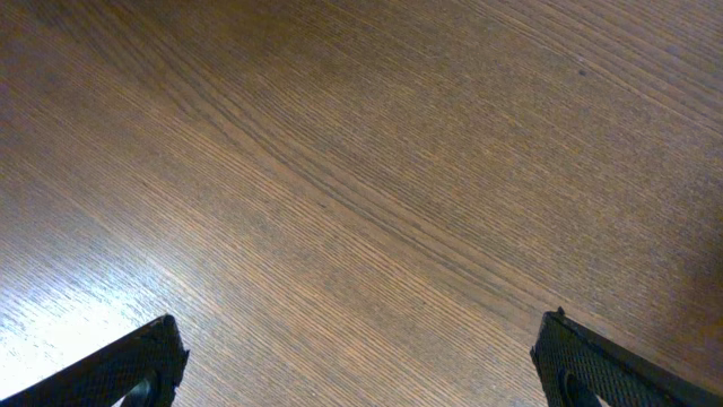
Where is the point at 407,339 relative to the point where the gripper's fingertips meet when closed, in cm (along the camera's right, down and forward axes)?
(2.9, 5.2, 13.8)

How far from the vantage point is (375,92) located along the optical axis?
0.257 metres

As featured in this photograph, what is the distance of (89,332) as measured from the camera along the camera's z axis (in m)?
0.255

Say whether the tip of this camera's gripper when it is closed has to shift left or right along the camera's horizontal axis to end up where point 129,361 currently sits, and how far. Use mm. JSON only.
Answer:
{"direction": "left", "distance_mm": 46}

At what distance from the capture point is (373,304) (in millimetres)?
238

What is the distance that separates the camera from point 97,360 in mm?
69

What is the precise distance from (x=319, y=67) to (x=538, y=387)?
255mm

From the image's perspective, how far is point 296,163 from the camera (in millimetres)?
255

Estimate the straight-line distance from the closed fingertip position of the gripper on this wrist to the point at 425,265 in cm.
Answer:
14.9

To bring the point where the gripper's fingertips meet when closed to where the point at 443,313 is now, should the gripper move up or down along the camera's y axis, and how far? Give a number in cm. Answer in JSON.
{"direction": "down", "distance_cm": 3.6}

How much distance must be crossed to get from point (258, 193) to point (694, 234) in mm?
280

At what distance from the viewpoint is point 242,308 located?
0.808 feet

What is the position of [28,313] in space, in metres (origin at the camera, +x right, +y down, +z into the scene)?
(-0.240, 0.079, 0.261)

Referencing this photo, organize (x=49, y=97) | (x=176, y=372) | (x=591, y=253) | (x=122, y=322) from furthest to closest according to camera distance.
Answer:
(x=49, y=97), (x=122, y=322), (x=591, y=253), (x=176, y=372)

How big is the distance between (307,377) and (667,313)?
225mm

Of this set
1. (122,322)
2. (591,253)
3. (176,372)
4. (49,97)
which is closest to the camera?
(176,372)

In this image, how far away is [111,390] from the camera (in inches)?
2.70

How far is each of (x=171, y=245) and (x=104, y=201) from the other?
0.208 feet

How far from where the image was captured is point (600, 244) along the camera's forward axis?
0.750 ft

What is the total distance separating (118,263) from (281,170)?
5.33 inches

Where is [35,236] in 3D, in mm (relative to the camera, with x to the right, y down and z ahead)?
(-242, 24, 268)

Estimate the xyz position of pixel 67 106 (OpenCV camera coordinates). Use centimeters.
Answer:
(-22.8, -7.5, 28.0)

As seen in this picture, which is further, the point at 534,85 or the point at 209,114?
the point at 209,114

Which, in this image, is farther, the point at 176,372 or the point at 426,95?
the point at 426,95

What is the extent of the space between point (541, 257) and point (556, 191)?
43 mm

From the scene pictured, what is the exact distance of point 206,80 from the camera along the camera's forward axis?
0.888 ft
